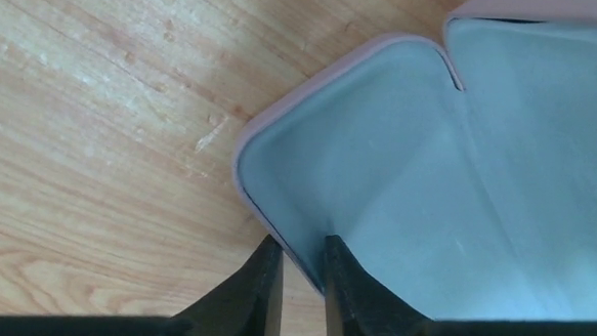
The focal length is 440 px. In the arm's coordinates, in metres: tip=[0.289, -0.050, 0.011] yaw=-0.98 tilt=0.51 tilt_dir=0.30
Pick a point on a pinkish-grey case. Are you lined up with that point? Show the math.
Pinkish-grey case: at (510, 162)
Where the gripper would land: (306, 242)
Offset right in the picture ≈ 0.062 m
Offset up in the picture ≈ 0.030 m
Picture right, in the arm's axes = (cos(yaw), sin(yaw)) = (cos(-0.98), sin(-0.98)) = (0.557, -0.830)
Picture up, in the arm's axes = (-sin(yaw), cos(yaw)) = (0.830, 0.557)
Move = offset right * picture right + offset up * picture up = 0.062 * (0.557, -0.830) + 0.030 * (0.830, 0.557) = (0.059, -0.035) m
Goal = tip + move = (0.289, -0.050) + (0.059, -0.035) = (0.348, -0.085) m
Distance to move = sqrt(0.059^2 + (-0.035)^2) = 0.069 m
Lined up (within 0.02 m)? 0.069 >= 0.02, so no
